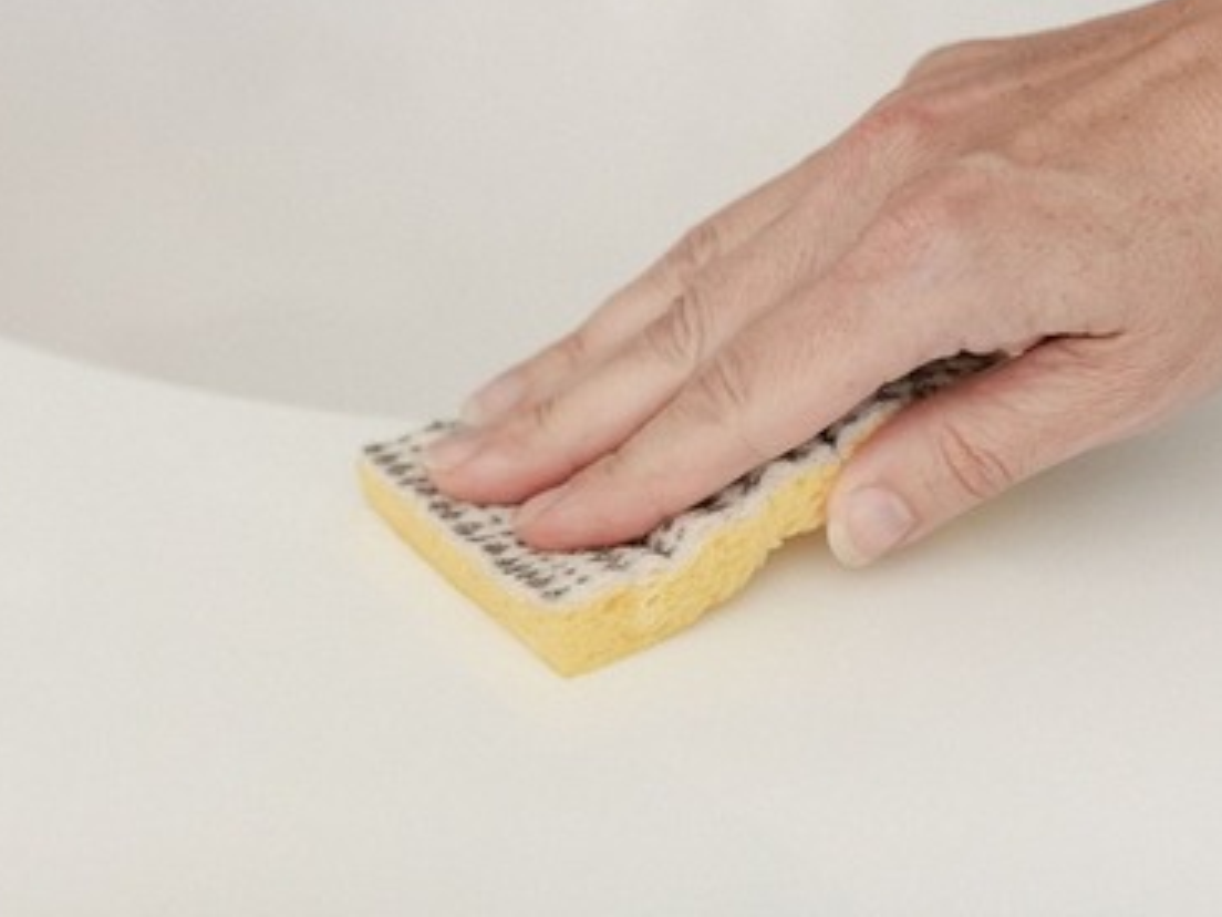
Which one is more in the foreground, pixel (1031, 151) or pixel (801, 98)? Answer in JSON.
=> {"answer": "pixel (1031, 151)"}
Estimate depth: pixel (758, 257). In mm, please. Answer in JSON.
=> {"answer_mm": 906}
How far off is the sponge seen at (649, 566) from whoever took this picture? In mm, please. Answer in JSON.
=> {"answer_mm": 860}
What depth does the camera see pixel (559, 662) at? In mm, please. Answer in JSON.
=> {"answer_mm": 854}
Distance between pixel (801, 98) and the sponge seen at (649, 566) please
In mm, please. Answer in JSON.
=> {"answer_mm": 271}
